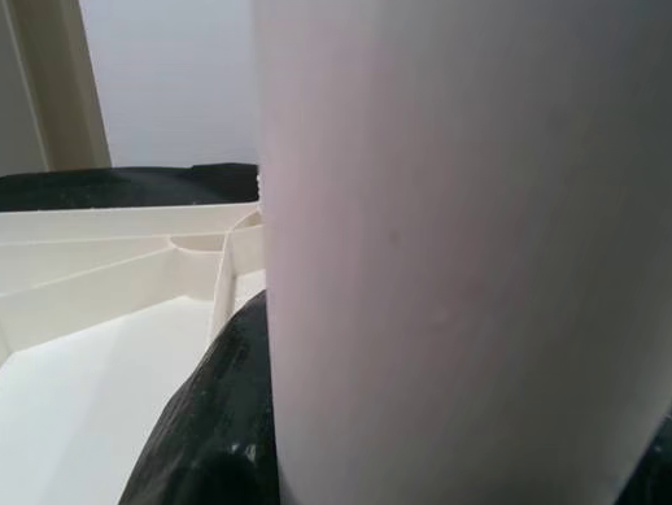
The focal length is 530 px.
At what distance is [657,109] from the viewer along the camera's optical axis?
0.04m

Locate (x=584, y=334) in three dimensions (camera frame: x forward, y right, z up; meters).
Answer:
(0.049, 0.024, -0.008)

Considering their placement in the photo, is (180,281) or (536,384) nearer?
(536,384)

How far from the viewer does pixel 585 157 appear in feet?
0.14

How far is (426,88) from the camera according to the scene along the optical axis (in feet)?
0.14

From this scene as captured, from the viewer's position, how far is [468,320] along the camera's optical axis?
0.162 ft

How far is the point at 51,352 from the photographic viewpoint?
0.900ft

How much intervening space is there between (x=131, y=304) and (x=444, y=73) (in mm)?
287

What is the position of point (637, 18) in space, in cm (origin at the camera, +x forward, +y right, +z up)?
(3.8, 2.3, 1.8)

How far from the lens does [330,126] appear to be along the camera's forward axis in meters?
0.05

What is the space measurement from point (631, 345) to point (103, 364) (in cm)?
26.1

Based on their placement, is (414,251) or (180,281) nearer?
(414,251)

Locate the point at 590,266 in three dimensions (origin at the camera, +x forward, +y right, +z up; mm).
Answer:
(46, 23, -1)

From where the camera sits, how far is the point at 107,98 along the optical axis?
51.3 centimetres

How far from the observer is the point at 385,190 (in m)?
0.05

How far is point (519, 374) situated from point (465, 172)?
0.070 ft

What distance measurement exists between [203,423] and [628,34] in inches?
2.21

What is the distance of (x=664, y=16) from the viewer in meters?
0.04

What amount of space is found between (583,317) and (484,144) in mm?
19

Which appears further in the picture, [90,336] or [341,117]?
[90,336]

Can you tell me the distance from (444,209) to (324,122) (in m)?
0.01
